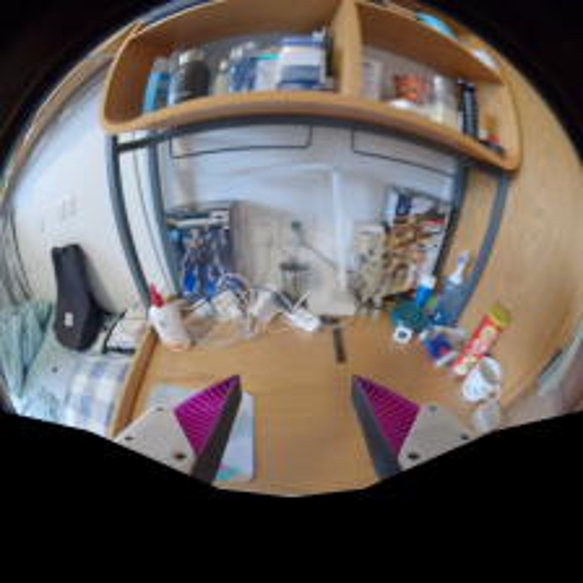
[INFO] measured depth of point column 311, row 186: 55.3 centimetres
[INFO] camera range to point column 173, row 212: 51.1 centimetres
[INFO] point column 337, row 316 z-depth: 65.7 centimetres
